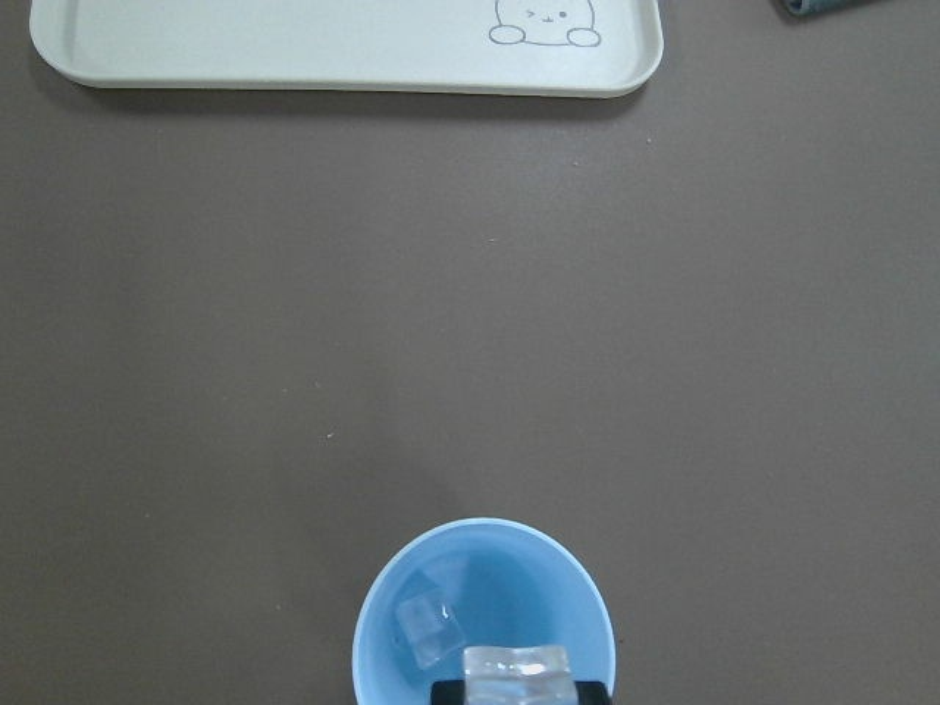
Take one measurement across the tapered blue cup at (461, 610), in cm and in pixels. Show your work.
Physical size ≈ 7.2 cm
Edges: (359, 616), (604, 602)
Apparent size = √((604 - 359)² + (616 - 602)²) = 245 px
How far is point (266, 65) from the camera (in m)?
0.329
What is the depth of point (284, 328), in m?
0.298
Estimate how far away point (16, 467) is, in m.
0.272
